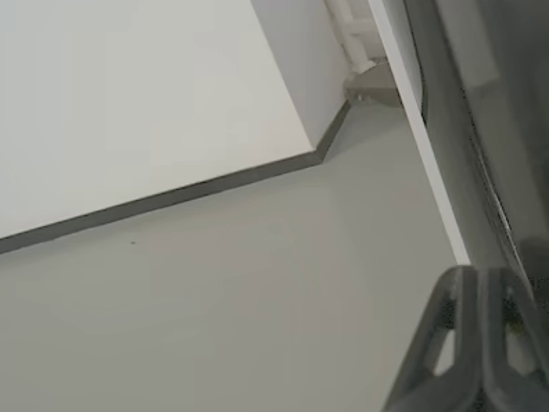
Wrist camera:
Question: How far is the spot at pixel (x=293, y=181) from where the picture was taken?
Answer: 1.98 m

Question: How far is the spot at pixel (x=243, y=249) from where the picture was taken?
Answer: 1.64 m

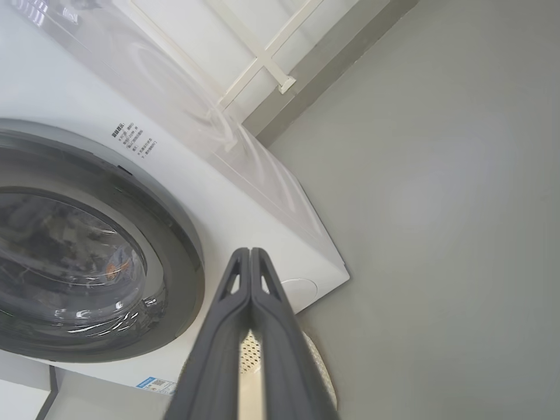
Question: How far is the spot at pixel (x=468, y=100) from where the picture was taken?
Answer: 0.68 m

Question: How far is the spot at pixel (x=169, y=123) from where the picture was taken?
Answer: 0.37 m

